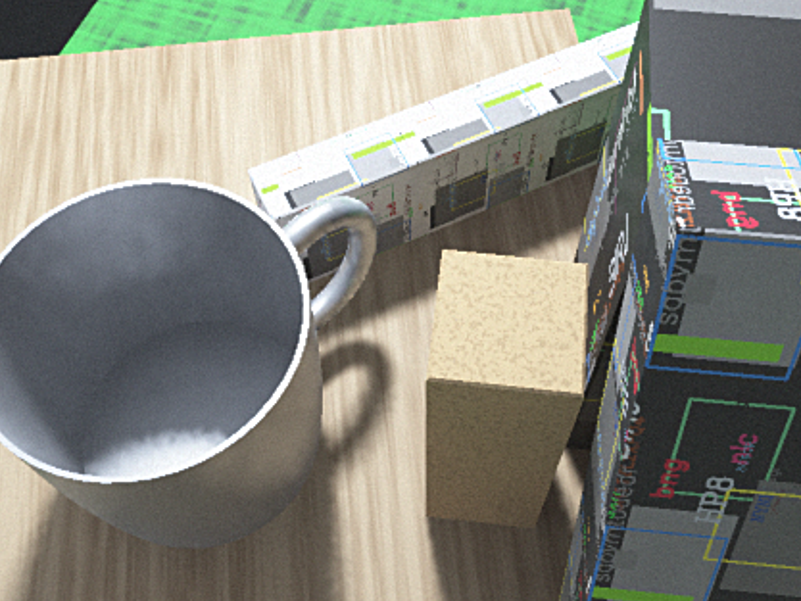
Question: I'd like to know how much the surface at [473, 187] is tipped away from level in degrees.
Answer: 90

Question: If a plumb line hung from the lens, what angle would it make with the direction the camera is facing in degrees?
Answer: 29

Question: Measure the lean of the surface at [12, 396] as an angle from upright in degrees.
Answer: 1

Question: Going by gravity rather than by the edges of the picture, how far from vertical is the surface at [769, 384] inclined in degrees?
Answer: 24

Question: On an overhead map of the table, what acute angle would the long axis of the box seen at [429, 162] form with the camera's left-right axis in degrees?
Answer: 26

